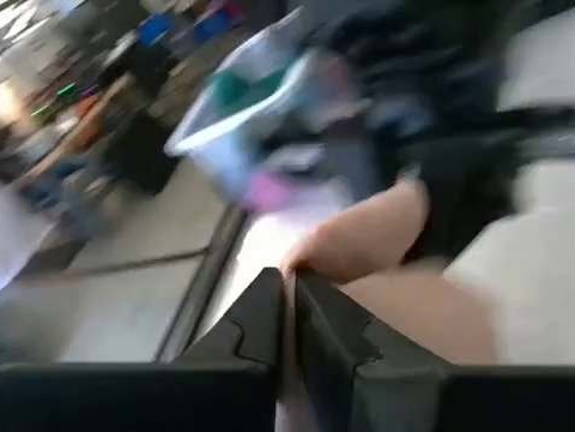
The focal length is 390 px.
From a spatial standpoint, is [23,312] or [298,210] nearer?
[298,210]

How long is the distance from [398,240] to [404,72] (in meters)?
0.07

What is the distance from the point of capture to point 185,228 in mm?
2708

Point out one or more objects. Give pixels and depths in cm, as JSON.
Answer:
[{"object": "peach-pink towel", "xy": [321, 259], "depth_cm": 11.4}]

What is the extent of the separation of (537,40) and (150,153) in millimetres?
3404

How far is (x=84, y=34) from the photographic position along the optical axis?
3899mm

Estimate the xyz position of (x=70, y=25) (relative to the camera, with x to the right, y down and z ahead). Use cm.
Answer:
(-224.5, -196.5, 381.9)

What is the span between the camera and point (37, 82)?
3674 millimetres

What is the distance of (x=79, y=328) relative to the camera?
2.58 meters

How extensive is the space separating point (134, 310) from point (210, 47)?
3282mm

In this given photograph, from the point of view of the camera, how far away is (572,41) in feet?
1.40

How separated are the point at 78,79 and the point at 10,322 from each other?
242.8 centimetres

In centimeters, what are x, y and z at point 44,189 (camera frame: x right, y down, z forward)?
(-212.0, -23.6, 321.3)

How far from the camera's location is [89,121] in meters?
3.35

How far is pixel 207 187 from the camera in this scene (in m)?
2.96

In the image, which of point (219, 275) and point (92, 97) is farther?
point (92, 97)

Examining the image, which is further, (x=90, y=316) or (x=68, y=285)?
(x=68, y=285)

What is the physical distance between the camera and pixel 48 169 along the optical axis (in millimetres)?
3204
